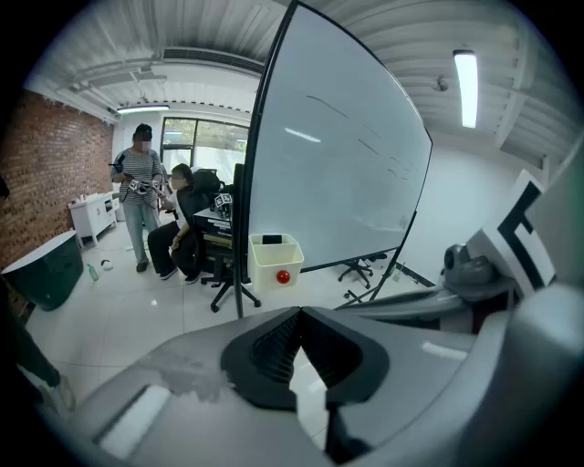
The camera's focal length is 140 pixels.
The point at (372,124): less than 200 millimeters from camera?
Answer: Nope.
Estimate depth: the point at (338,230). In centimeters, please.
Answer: About 53.7 centimeters from the camera.
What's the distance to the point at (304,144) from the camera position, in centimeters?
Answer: Looks like 32.4 centimeters.
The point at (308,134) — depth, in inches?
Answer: I'd estimate 12.4 inches.
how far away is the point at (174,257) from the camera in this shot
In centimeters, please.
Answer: Looks like 106.2 centimeters.
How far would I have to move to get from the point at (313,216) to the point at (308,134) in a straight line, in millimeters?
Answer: Looks like 245 millimeters.
